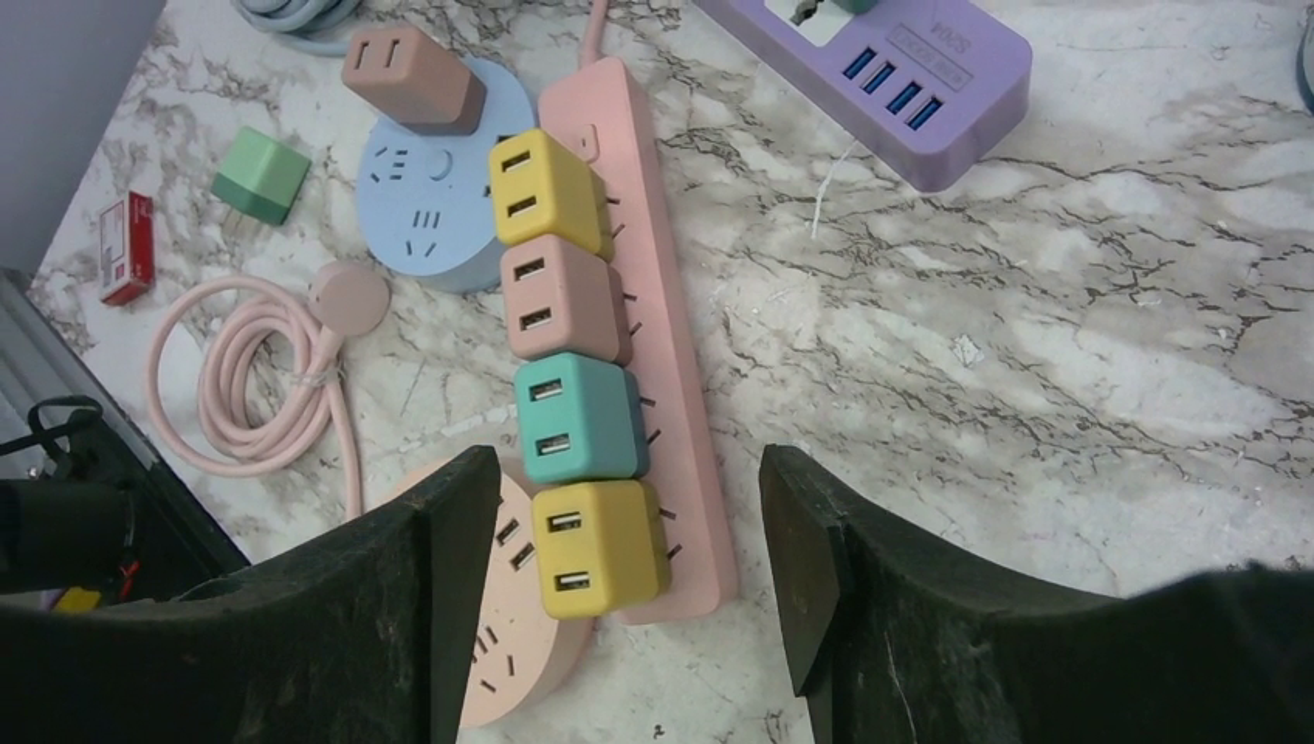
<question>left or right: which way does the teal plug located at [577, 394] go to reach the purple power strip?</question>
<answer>Right.</answer>
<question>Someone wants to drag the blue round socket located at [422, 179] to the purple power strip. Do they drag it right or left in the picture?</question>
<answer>Right.</answer>
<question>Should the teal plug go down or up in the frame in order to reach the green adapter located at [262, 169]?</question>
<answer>Up.</answer>
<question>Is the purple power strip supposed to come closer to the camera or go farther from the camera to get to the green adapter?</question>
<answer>Farther.</answer>
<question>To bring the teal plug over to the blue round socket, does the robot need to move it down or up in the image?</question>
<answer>Up.</answer>
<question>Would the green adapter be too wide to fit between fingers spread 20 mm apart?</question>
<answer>Yep.</answer>
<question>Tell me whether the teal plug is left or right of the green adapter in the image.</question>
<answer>Right.</answer>
